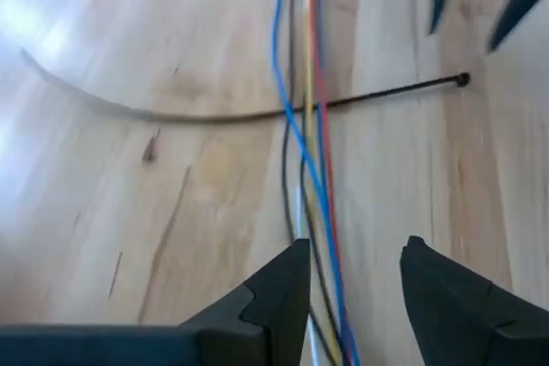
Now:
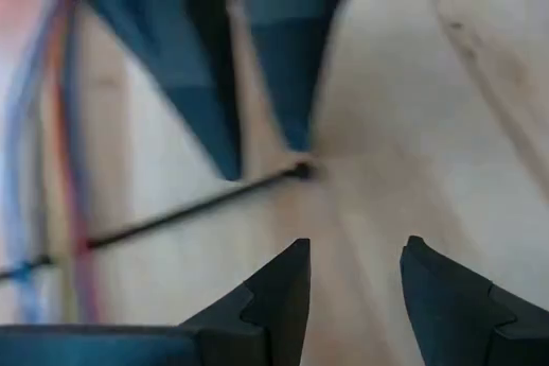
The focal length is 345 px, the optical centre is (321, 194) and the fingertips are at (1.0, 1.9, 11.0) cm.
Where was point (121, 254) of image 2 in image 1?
[345, 115]
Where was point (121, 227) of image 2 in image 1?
[346, 97]
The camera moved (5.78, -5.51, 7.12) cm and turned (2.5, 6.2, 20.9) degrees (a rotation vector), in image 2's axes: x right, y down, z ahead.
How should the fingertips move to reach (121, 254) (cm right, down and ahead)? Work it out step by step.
In image 1: (345, 115)
Lens distortion: small
With the camera's turn undone = (345, 115) rotated by (-2.5, -6.2, -20.9) degrees = (282, 134)
Parallax in x = 282 - 121 = 161 px
Pixels from centre = 282 - 321 = -39 px
Depth = (focal length × move right - pixels from centre × move ahead) / parallax = (345 × 5.78 - (-39) × 7.12) / 161 = (1994.1 - (-277.68)) / 161 = 2271.78 / 161 = 14.1 cm
Right of the camera = (x - centre x) × depth / focal length = (121 - 321) × 14.1 / 345 = -8.2 cm
Down from the camera = (y - centre y) × depth / focal length = (254 - 194) × 14.1 / 345 = 2.5 cm
Offset = (right, down, depth) - fingertips = (-8.2, 2.5, 14.1) - (1.0, 1.9, 11.0) = (-9.2, 0.6, 3.1) cm
Would closing now pinch that exact spot? no
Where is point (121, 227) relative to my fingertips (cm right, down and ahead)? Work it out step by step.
In image 1: (346, 97)
Lens distortion: small
With the camera's turn undone = (346, 97) rotated by (-2.5, -6.2, -20.9) degrees = (276, 117)
Parallax in x = 276 - 121 = 155 px
Pixels from centre = 276 - 321 = -45 px
Depth = (focal length × move right - pixels from centre × move ahead) / parallax = (345 × 5.78 - (-45) × 7.12) / 155 = (1994.1 - (-320.4)) / 155 = 2314.5 / 155 = 14.9 cm
Right of the camera = (x - centre x) × depth / focal length = (121 - 321) × 14.9 / 345 = -8.6 cm
Down from the camera = (y - centre y) × depth / focal length = (227 - 194) × 14.9 / 345 = 1.4 cm
Offset = (right, down, depth) - fingertips = (-8.6, 1.4, 14.9) - (1.0, 1.9, 11.0) = (-9.6, -0.5, 3.9) cm
Would closing now pinch that exact spot? no
